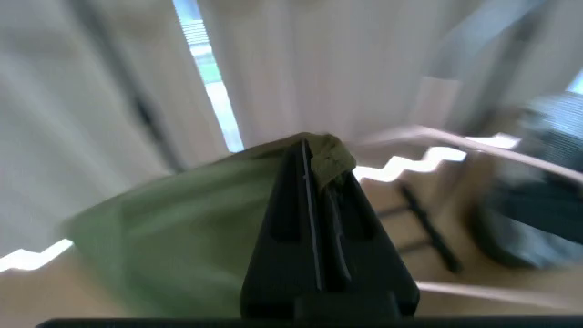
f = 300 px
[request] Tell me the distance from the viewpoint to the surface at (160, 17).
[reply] About 643 millimeters.
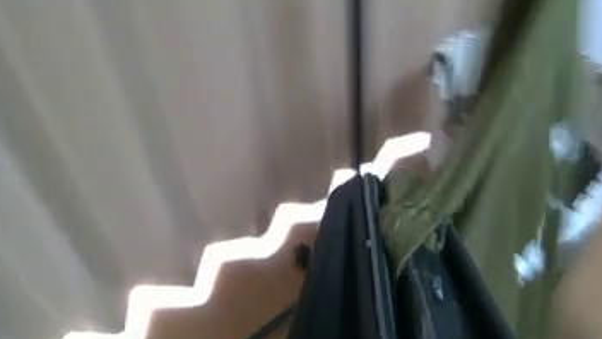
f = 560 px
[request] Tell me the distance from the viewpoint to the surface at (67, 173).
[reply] About 880 millimeters.
